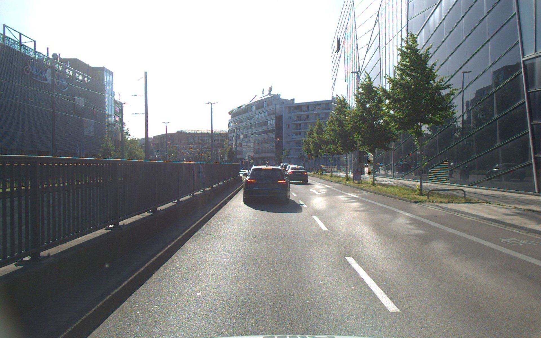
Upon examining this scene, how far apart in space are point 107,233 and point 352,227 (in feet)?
19.7

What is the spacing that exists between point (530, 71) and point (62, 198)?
68.5ft

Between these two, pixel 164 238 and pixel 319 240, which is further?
pixel 319 240

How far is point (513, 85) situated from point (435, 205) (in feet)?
29.9

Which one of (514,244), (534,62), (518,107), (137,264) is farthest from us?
(518,107)

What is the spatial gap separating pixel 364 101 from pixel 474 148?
8.23 metres

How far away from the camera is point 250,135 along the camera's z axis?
79081mm

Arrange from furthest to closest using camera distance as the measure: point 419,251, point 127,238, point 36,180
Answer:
point 419,251 > point 127,238 > point 36,180

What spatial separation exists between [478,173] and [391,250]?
64.4ft

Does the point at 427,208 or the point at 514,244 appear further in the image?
the point at 427,208

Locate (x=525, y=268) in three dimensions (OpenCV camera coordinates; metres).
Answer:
(3.70, 1.43, 6.72)

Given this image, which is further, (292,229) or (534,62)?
(534,62)

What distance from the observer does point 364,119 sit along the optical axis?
3144 cm

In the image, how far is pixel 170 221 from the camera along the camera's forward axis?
9873 mm

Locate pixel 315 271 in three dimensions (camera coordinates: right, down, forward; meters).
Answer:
(0.56, 1.39, 6.26)

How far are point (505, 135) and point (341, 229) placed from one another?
1604 centimetres

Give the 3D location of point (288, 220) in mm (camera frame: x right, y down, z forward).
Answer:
(357, 1313, 11474)

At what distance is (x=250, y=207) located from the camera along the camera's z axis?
14.6 meters

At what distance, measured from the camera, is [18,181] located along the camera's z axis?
13.8 ft

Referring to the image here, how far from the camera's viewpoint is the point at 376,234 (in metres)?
9.43

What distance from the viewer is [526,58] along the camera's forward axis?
806 inches

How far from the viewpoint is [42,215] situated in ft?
15.1

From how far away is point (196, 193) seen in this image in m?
13.6
